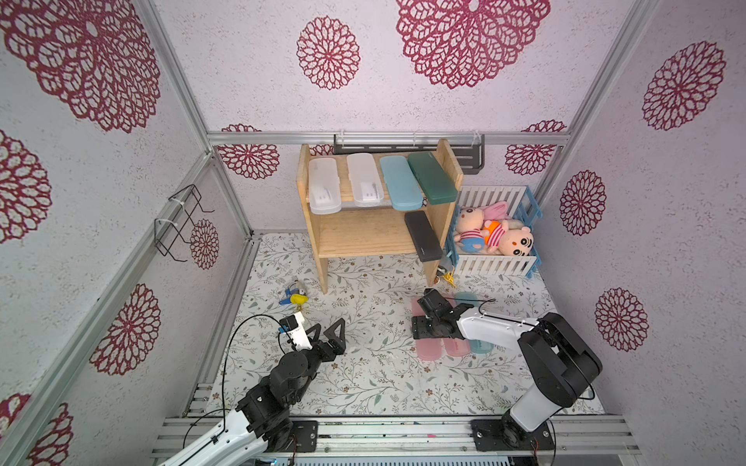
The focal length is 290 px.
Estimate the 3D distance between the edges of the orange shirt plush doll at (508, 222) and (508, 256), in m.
0.13
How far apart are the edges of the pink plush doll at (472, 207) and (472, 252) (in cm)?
16.8
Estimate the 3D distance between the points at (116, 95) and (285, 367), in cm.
69.3
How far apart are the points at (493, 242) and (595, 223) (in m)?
0.30
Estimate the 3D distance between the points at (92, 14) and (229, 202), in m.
0.62
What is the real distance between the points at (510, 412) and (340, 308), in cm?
57.6
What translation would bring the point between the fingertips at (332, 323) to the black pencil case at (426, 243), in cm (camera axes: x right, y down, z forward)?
27.2, -22.0, 12.0
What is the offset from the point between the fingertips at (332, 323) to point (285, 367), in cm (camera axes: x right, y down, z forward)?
-6.4, 4.1, -20.3
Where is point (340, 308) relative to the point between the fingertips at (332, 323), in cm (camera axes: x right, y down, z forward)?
-0.3, 0.1, 23.7
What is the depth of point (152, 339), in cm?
74.4
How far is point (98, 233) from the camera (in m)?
0.59
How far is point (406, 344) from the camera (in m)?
0.92
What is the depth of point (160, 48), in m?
0.74
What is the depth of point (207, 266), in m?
0.99
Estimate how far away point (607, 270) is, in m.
0.84
